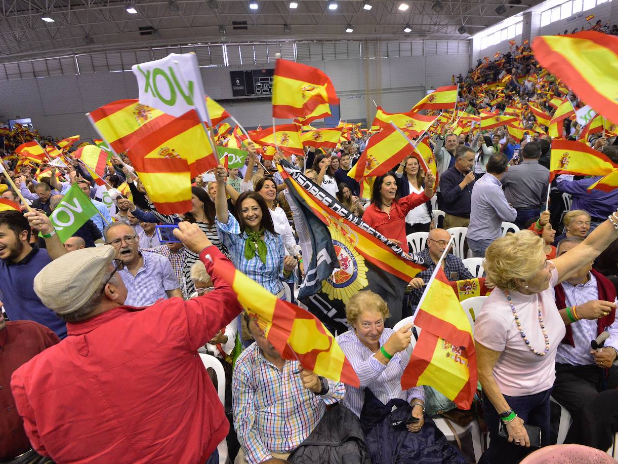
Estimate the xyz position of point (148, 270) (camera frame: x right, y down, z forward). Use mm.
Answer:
(-1184, 286, 2846)

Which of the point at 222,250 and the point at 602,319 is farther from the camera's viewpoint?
the point at 222,250

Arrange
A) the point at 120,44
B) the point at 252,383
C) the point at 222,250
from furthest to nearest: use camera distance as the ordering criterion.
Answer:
the point at 120,44 → the point at 222,250 → the point at 252,383

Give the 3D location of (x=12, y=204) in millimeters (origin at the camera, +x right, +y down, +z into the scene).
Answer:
(-2930, -268, 3838)

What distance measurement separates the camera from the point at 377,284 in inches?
110

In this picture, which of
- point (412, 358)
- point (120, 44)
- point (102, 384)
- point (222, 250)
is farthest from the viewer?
point (120, 44)

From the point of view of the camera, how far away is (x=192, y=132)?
89.3 inches

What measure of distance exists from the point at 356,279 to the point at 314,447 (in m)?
1.14

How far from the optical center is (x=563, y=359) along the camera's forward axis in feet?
7.39

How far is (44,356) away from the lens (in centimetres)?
135

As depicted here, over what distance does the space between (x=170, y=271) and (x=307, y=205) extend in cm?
123

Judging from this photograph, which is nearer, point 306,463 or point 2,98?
point 306,463

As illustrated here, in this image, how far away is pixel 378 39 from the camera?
24577mm

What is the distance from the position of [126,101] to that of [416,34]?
26.0 meters

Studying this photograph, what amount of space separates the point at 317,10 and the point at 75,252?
23065 mm

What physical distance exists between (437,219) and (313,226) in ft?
12.3

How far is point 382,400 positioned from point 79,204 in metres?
2.76

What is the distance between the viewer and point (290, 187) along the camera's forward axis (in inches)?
104

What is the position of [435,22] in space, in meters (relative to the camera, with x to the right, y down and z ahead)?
(7.82, -12.96, 23.46)

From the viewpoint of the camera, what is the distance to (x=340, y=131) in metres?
5.99

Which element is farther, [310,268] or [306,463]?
[310,268]

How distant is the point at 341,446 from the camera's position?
198 centimetres

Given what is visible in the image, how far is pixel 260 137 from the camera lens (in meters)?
5.96
